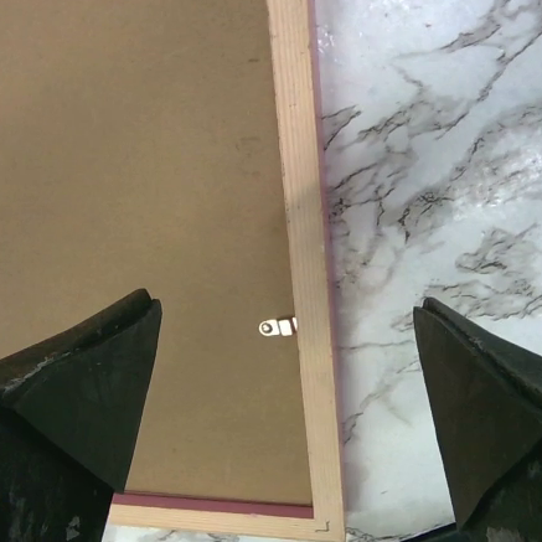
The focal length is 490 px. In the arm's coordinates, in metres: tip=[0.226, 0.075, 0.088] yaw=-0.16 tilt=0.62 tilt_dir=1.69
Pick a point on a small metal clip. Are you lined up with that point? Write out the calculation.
Small metal clip: at (284, 325)
Where the gripper would land if lowered vertically: (316, 258)
Error right in the image: about -0.017 m
Error up in the image: about -0.034 m
Image right, in the arm's axes = (cos(yaw), sin(yaw)) = (cos(-0.16), sin(-0.16)) = (0.987, -0.159)
Image up, in the arm's axes = (-sin(yaw), cos(yaw)) = (0.159, 0.987)
Move = error right * image right + error up * image up = -0.017 * (0.987, -0.159) + (-0.034) * (0.159, 0.987) = (-0.022, -0.031) m
New position = tip + move = (0.226, 0.075) + (-0.022, -0.031) = (0.204, 0.044) m
Length of the move = sqrt((-0.022)^2 + (-0.031)^2) = 0.038 m
Lined up (within 0.02 m)? 0.038 >= 0.02, so no
